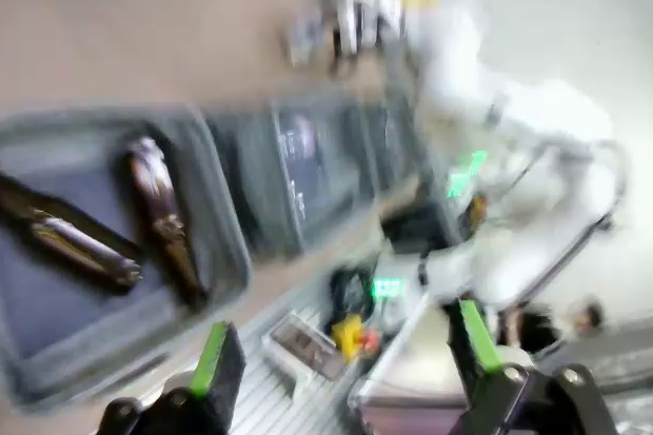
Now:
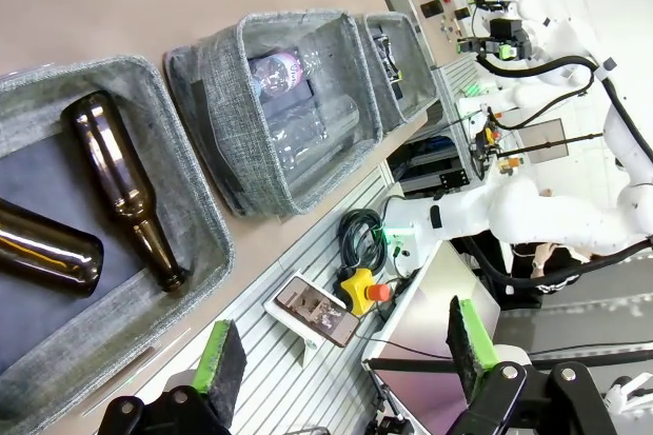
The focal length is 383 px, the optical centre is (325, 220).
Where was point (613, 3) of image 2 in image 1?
[606, 73]
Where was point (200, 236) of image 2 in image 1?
[220, 261]
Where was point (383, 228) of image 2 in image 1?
[373, 280]
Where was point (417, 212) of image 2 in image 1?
[405, 268]
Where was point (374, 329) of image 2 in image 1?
[359, 374]
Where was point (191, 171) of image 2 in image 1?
[222, 205]
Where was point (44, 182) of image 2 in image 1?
[94, 196]
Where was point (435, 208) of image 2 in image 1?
[422, 266]
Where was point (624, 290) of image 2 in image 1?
[607, 352]
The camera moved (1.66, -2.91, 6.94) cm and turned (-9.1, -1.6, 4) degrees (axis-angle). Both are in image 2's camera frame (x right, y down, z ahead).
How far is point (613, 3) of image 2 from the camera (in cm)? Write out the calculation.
In image 1: (606, 73)
Lens distortion: too large to triangulate
Depth by eye ≈ 197.3 cm
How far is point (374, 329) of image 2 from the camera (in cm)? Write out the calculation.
In image 1: (359, 374)
Lens distortion: too large to triangulate
Depth by eye ≈ 90.6 cm
